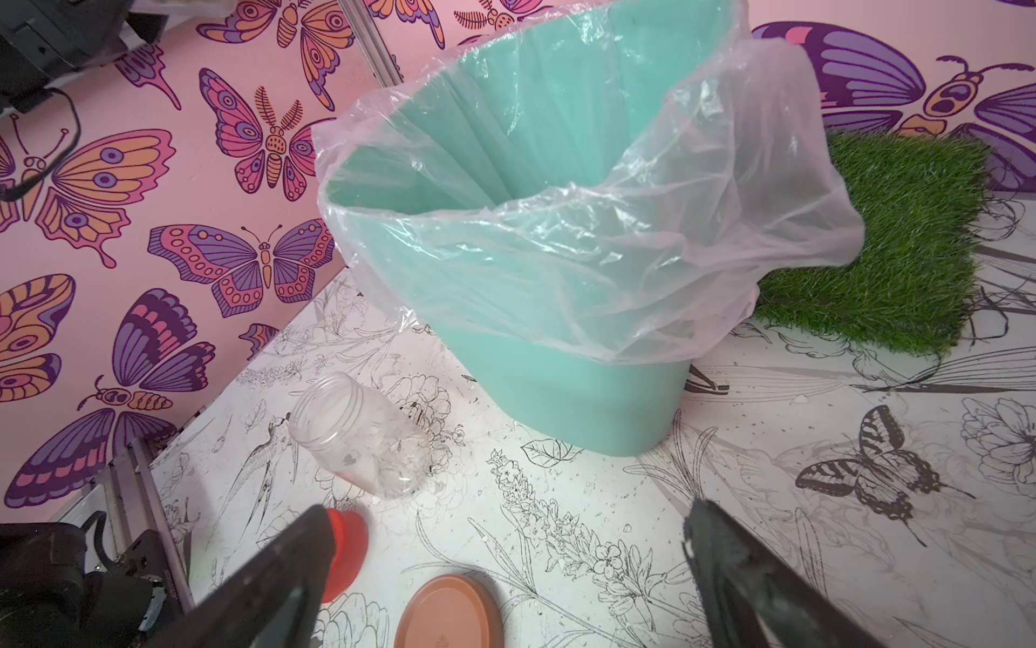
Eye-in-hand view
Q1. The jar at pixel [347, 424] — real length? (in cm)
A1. around 13.7 centimeters

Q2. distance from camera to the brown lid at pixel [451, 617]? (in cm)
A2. About 27.9 centimeters from the camera.

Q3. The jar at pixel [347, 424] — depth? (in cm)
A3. Roughly 29.1 centimeters from the viewpoint.

